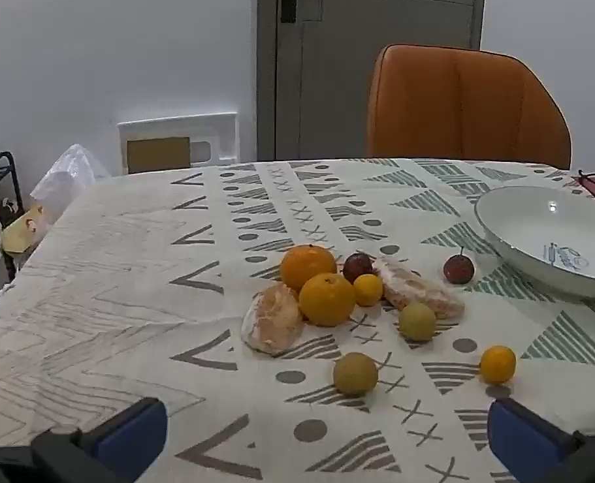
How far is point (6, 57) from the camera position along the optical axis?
1.532m

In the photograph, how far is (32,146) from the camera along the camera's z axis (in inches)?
67.23

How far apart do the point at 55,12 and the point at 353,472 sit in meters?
1.864

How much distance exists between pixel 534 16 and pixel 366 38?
0.636m

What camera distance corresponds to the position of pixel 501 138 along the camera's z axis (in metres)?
0.947

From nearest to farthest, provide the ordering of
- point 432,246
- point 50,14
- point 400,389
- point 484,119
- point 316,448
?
point 316,448 < point 400,389 < point 432,246 < point 484,119 < point 50,14

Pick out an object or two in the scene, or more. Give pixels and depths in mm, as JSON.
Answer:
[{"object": "white plate", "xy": [572, 241], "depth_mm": 456}, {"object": "orange chair", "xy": [466, 109], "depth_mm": 937}]

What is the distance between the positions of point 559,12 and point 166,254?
145.5cm

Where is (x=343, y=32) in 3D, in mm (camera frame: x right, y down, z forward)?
(163, -791, 1710)

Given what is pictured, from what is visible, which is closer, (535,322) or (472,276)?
(535,322)

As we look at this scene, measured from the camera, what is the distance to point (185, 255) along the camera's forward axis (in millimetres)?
424

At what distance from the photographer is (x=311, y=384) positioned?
0.285 m

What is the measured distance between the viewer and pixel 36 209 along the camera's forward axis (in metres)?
1.653

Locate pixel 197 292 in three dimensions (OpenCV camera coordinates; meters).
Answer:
(-0.078, 0.038, 0.370)

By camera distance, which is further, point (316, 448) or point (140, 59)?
point (140, 59)

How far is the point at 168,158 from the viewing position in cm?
177.9

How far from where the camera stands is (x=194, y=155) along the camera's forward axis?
5.957ft

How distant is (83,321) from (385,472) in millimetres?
243
